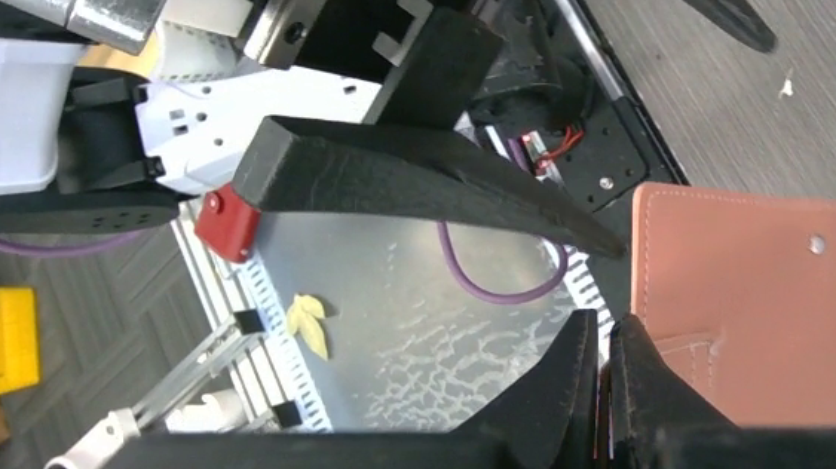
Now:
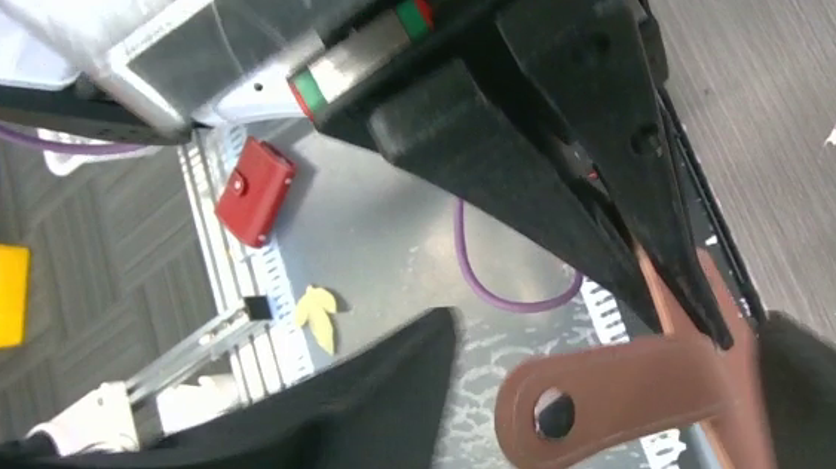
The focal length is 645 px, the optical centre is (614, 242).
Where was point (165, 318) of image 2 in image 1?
[175, 342]
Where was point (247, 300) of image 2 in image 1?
[237, 315]
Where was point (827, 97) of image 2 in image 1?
[777, 48]
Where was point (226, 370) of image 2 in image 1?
[227, 385]
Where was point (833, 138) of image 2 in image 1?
[787, 89]
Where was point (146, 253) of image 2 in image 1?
[147, 280]
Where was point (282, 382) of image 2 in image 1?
[282, 391]
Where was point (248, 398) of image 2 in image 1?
[252, 411]
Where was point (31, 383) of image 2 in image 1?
[55, 419]
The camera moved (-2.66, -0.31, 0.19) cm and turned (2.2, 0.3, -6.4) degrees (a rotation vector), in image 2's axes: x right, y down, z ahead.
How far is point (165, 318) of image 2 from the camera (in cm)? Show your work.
Match in image 1: (175, 342)
Lens distortion: small
With the camera's turn undone = (175, 342) rotated by (-2.2, -0.3, 6.4) degrees = (158, 318)
Disparity in x = 158 - 165 = -7 px, too small to triangulate
Depth by eye ≈ 212.8 cm
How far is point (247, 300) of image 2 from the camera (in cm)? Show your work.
Match in image 1: (237, 315)
Lens distortion: small
With the camera's turn undone = (237, 315) rotated by (-2.2, -0.3, 6.4) degrees = (224, 297)
Disparity in x = 224 - 247 = -23 px
Pixels from centre = 224 - 614 = -390 px
Depth = (focal length × move right - pixels from centre × move ahead) / disparity = (645 × (-2.66) - (-390) × 0.19) / (-23) = (-1715.7 - (-74.1)) / (-23) = -1641.6 / (-23) = 71.4 cm
